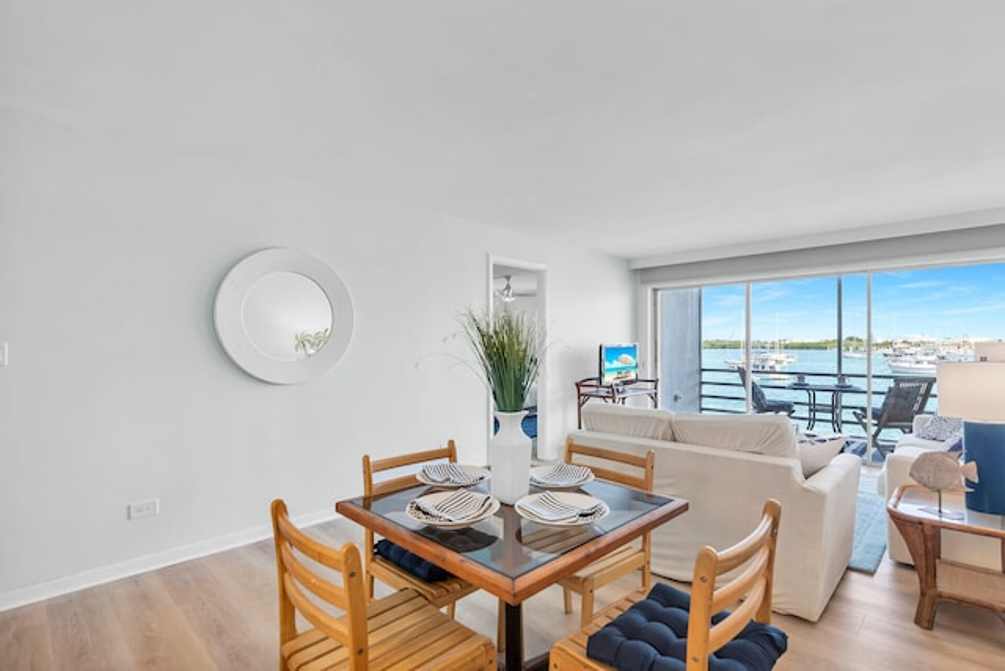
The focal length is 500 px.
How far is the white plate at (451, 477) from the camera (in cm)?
199.8
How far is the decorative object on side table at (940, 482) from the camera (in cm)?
221.5
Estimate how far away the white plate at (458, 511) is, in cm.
159.4
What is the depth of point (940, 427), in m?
3.820
